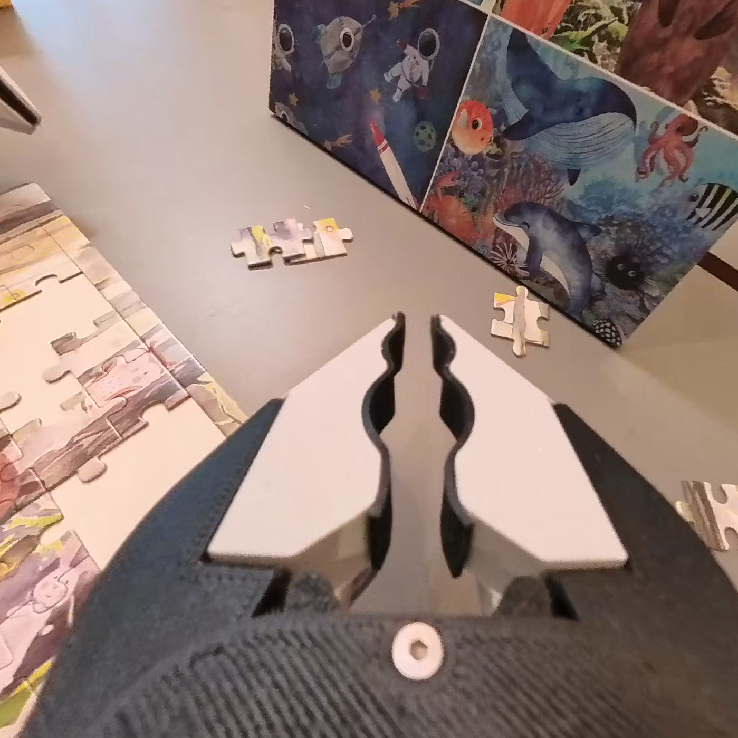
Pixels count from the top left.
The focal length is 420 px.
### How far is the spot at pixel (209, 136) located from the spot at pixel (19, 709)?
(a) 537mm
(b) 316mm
(b)

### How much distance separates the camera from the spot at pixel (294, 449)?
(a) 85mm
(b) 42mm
(a)

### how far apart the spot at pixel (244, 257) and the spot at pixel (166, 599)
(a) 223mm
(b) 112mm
(a)

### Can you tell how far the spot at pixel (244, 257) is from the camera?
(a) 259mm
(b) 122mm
(a)

